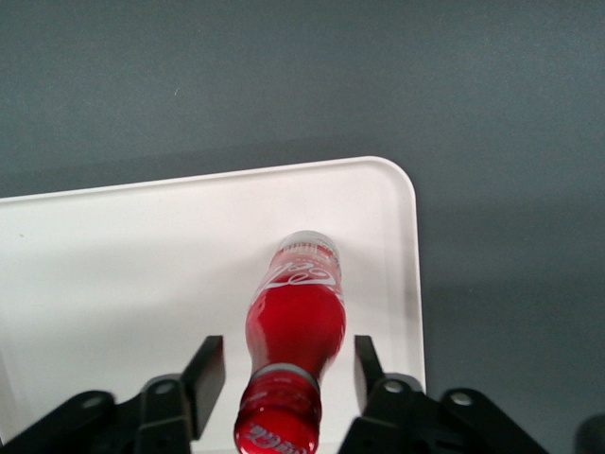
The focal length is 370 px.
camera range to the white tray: 12.0 in
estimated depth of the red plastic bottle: 6.3 in
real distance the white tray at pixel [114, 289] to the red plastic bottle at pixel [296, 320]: 8.5 in
